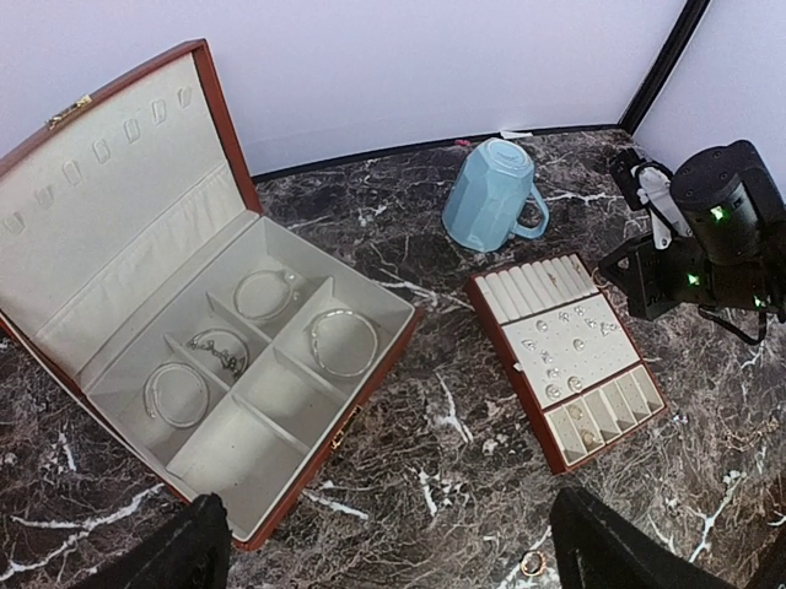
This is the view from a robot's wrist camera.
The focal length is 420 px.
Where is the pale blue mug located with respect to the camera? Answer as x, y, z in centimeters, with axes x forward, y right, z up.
(39.4, 11.1, 11.1)

